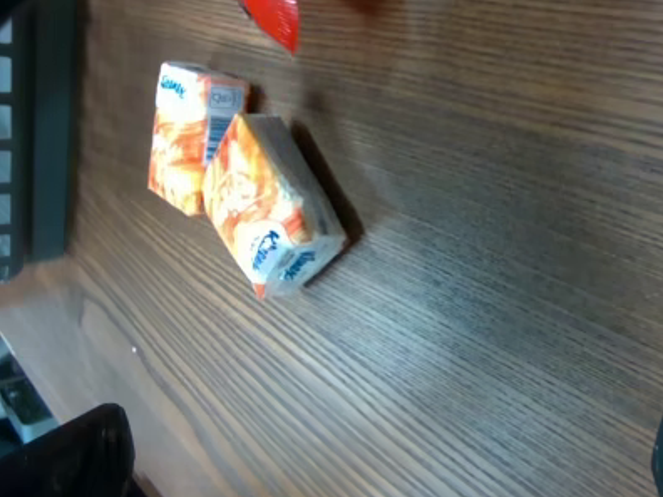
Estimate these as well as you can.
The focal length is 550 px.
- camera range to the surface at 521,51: 17cm
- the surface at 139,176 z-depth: 39cm
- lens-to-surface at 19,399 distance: 218cm
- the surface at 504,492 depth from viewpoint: 20cm
